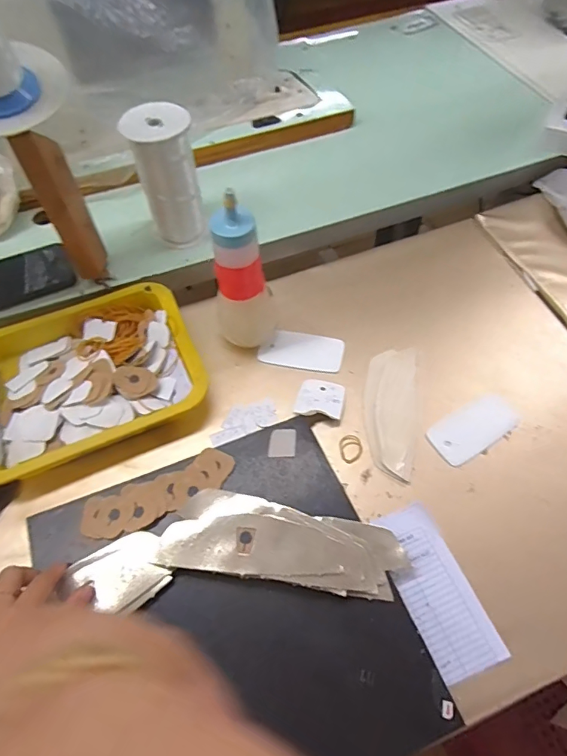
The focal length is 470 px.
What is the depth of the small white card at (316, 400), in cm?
54.3
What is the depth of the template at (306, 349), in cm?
58.9
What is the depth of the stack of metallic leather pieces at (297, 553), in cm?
43.4
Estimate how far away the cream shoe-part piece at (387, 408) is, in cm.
53.9
